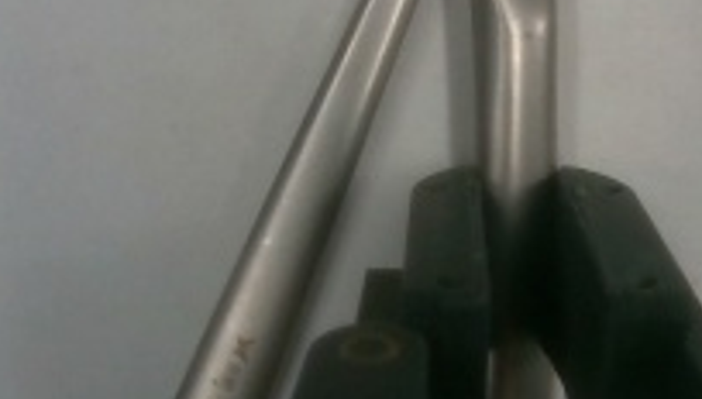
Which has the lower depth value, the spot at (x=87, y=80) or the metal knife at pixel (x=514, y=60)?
the metal knife at pixel (x=514, y=60)
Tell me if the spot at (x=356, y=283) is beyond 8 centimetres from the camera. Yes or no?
yes
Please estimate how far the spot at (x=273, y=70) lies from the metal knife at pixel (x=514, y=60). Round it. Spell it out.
four centimetres
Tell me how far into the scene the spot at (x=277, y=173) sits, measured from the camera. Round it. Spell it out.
eleven centimetres
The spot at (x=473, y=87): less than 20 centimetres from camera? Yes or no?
yes
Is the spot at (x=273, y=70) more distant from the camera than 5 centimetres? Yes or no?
yes
